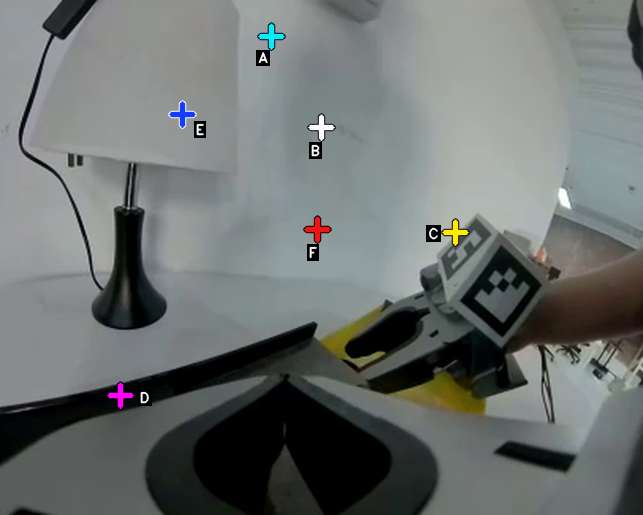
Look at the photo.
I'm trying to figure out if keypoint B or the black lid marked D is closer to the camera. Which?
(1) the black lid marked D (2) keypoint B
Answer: 1
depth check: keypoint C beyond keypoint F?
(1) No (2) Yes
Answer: 2
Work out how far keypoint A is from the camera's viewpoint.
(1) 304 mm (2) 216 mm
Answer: 1
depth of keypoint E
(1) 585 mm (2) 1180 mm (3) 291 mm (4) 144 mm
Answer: 4
